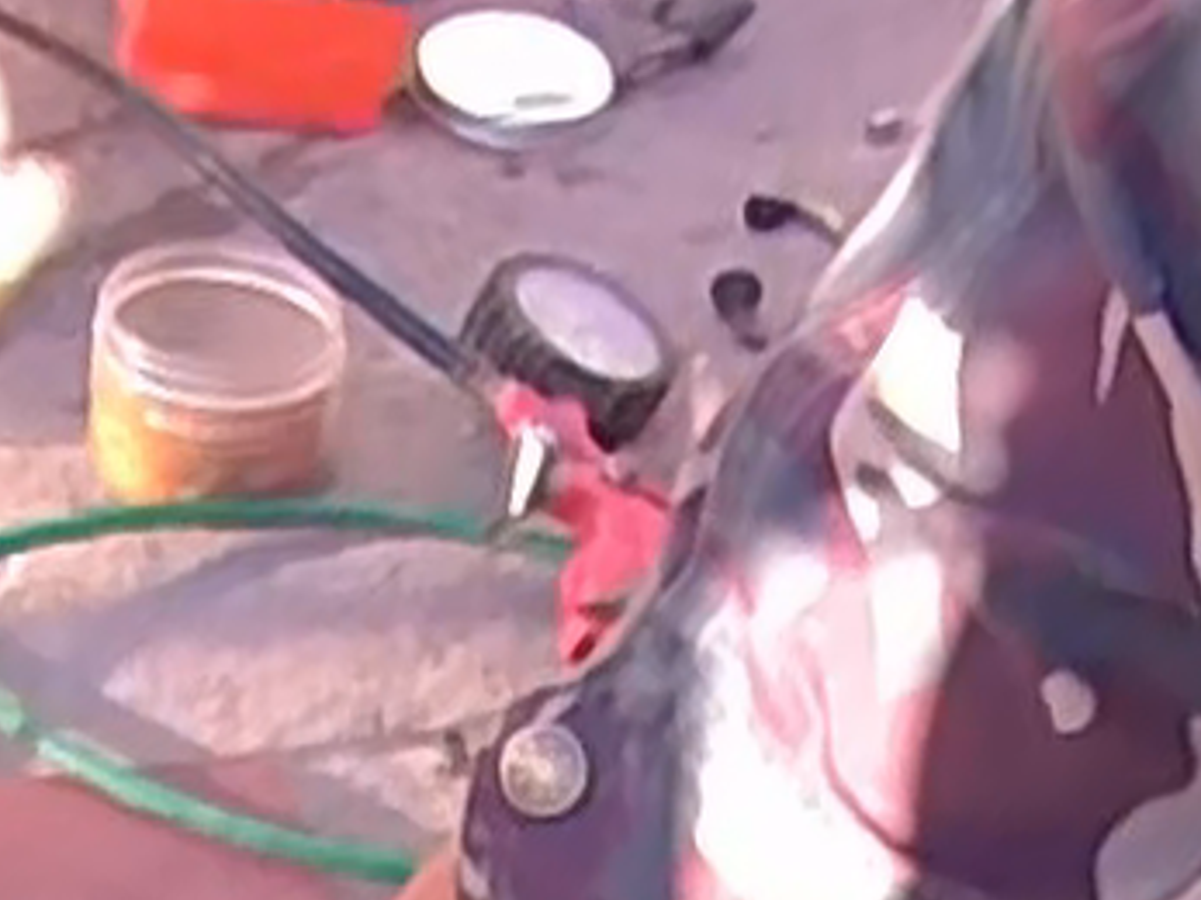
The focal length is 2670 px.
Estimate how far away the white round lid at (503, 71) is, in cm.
113.0
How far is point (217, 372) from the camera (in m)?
0.899
